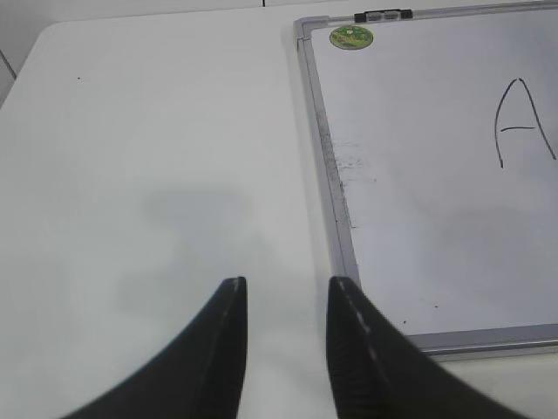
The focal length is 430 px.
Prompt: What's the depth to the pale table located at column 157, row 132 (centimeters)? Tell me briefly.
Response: Somewhere near 45.4 cm.

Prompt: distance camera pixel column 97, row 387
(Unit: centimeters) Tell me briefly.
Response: 29.8 cm.

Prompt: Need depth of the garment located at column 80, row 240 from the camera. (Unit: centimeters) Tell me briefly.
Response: I don't see the garment anywhere in the frame.

